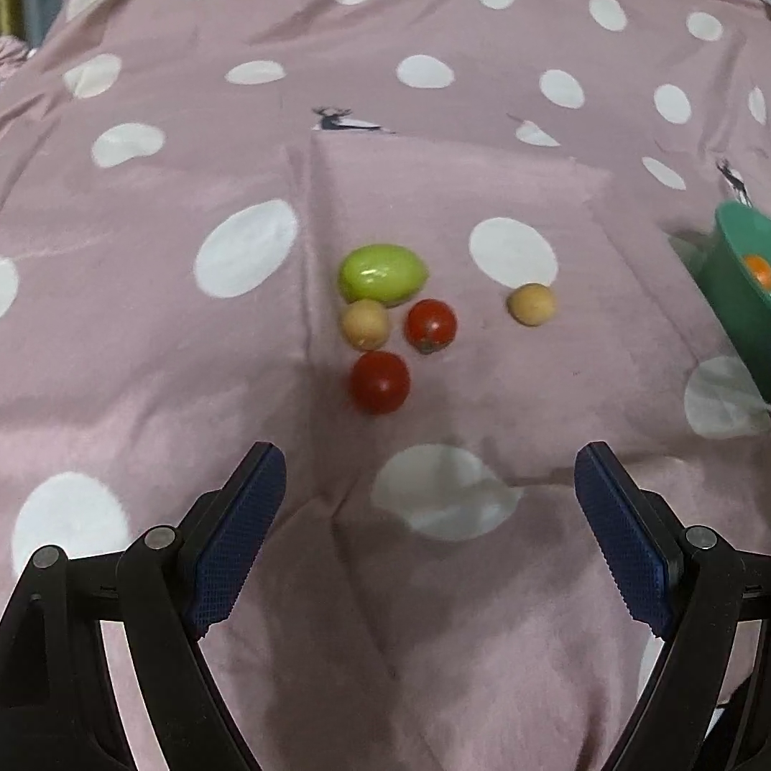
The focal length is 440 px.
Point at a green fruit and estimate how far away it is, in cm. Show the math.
Position in the image: (382, 273)
Edge pixels: (339, 269), (426, 279)
Span in the image = √((426 - 339)² + (279 - 269)²) = 88 px
Physical span ≈ 4.9 cm
Depth = focal length × physical span / span in the image = 440 × 4.9 / 88 = 24.5 cm
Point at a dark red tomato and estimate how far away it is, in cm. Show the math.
Position in the image: (378, 383)
Edge pixels: (379, 351), (379, 414)
Span in the image = 414 - 351 = 63 px
Physical span ≈ 2.9 cm
Depth = focal length × physical span / span in the image = 440 × 2.9 / 63 = 20.3 cm
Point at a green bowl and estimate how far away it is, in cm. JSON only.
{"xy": [757, 318], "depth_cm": 24.0}
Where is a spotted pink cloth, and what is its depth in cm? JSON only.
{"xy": [118, 308], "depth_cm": 20.2}
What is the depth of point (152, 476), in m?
0.156
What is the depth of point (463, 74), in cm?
48.8
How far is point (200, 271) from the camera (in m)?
0.229
